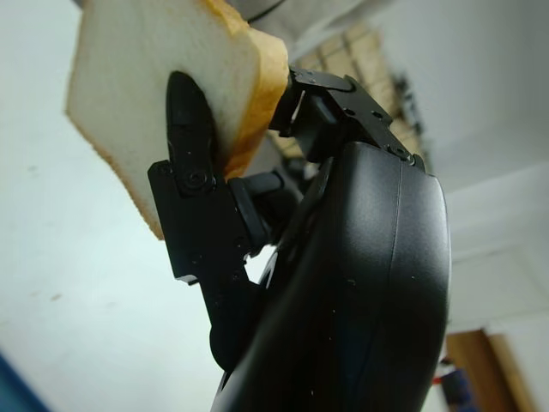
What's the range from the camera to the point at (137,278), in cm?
Approximately 28.4cm.
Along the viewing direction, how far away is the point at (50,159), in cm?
Approximately 24.8cm.
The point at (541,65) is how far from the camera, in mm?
About 2202mm.
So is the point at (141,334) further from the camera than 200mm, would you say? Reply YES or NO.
YES
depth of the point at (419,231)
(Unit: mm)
64mm.
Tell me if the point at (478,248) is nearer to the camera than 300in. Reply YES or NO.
YES
